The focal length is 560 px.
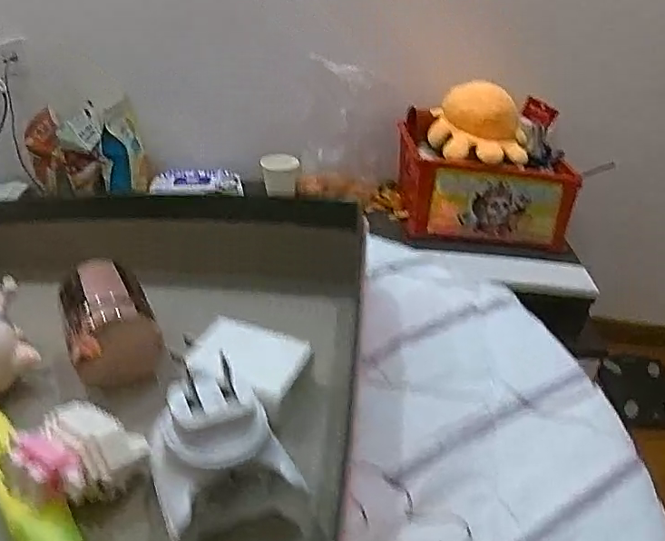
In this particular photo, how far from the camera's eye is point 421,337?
0.308 meters

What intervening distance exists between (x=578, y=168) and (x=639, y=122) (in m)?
0.205

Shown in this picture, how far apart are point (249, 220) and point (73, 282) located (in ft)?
0.354

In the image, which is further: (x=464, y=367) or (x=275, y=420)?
(x=464, y=367)

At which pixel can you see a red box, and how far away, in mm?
(494, 205), 1029 mm

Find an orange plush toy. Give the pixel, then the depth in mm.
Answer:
(481, 119), 982 mm

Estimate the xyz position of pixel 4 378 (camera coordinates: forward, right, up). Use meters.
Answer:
(0.239, -0.161, -0.047)

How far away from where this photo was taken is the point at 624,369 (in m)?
1.385

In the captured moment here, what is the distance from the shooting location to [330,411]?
0.843 feet

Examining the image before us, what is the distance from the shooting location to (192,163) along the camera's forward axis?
1.202 metres

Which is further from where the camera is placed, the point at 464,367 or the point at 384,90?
the point at 384,90

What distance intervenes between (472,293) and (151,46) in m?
0.963

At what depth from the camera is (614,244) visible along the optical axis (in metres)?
1.337

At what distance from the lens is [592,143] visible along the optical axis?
3.899 feet

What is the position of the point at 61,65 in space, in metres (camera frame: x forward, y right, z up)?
(1.054, -0.541, 0.474)

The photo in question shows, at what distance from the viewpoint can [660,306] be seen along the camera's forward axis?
4.761 ft

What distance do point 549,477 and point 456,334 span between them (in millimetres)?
101

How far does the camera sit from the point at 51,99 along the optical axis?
1.091 metres

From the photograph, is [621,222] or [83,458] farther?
[621,222]
